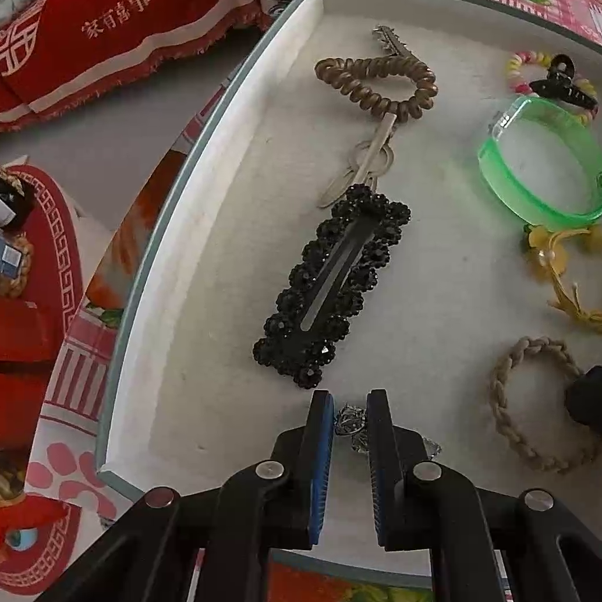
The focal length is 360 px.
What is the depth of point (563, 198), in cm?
14.9
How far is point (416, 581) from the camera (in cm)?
8.8
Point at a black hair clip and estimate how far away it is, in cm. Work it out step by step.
Pixel: (365, 222)
Edge pixels: (279, 372), (380, 194)
Apparent span = sqrt((380 - 279)^2 + (372 - 194)^2) = 205 px
Real span: about 7.8 cm
Distance = focal length * real span / apparent span = 360 * 7.8 / 205 = 13.7 cm
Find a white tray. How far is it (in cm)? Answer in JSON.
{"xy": [194, 411], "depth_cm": 12.8}
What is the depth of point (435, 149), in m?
0.153
